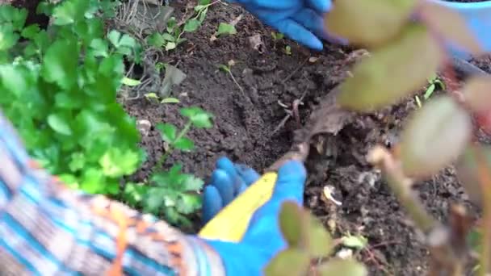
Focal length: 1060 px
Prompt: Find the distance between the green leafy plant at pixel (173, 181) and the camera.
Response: Roughly 1.31 m from the viewpoint.

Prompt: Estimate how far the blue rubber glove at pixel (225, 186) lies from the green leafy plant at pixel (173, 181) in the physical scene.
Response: approx 0.09 m

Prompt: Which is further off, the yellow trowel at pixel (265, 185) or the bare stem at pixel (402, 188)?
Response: The yellow trowel is farther.

